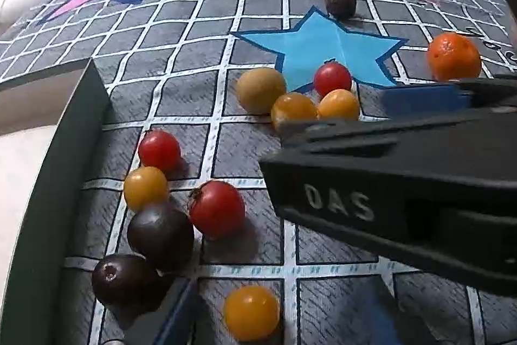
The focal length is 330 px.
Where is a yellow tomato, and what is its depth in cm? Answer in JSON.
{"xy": [251, 312], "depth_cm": 10.6}
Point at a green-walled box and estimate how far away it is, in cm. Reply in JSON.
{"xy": [58, 173], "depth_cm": 13.1}
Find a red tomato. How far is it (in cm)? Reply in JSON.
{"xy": [216, 208], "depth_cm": 12.4}
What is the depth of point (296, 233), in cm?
13.9
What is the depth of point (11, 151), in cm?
16.4
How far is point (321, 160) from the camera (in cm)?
7.6
